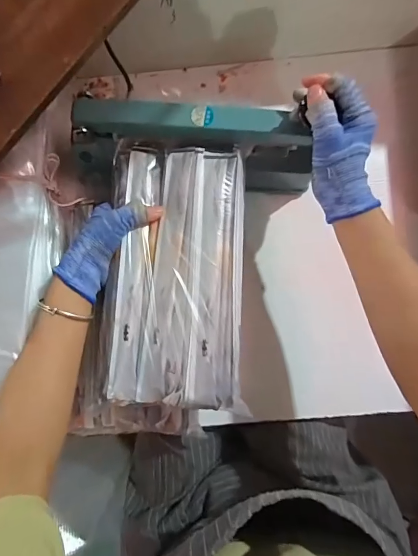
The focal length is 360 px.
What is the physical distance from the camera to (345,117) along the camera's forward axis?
14.17 inches

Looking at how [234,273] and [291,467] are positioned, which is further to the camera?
[291,467]

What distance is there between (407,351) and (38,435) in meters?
0.337

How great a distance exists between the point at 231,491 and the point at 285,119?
0.429m

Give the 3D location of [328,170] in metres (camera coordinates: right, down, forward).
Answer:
(0.113, -0.104, 0.356)

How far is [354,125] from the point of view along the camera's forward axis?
0.355 meters

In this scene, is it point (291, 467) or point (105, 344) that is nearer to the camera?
point (105, 344)

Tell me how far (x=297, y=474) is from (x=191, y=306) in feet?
0.884

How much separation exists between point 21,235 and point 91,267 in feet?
0.289

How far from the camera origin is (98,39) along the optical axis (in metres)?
0.351

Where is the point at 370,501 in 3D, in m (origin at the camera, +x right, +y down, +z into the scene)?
(0.201, 0.282, 0.471)

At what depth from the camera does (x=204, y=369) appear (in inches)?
14.37

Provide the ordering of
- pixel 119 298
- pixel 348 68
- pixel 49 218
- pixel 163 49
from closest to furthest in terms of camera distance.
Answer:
pixel 119 298
pixel 49 218
pixel 163 49
pixel 348 68

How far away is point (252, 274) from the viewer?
493mm

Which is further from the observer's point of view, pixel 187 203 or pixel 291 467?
pixel 291 467

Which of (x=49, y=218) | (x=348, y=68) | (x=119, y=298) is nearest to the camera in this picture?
(x=119, y=298)

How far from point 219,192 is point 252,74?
25.0cm

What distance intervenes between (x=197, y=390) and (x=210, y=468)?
0.562ft

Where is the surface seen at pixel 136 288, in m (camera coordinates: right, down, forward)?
(-0.078, 0.011, 0.369)

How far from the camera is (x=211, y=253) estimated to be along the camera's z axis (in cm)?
37.8

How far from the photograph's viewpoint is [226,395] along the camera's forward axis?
375 millimetres

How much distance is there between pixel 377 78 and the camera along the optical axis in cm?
52.9

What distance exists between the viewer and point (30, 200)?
388 millimetres
